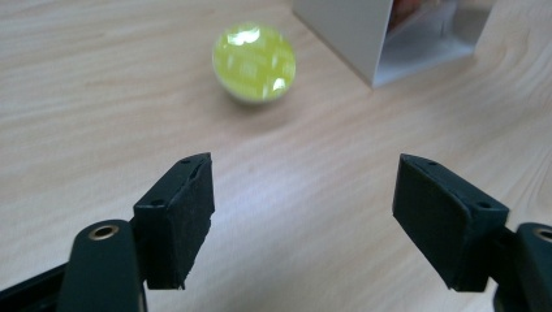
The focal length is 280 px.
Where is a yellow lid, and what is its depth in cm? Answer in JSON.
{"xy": [254, 55], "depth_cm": 18.0}
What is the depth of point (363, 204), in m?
0.164
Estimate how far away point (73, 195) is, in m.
0.148
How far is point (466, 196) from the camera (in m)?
0.069
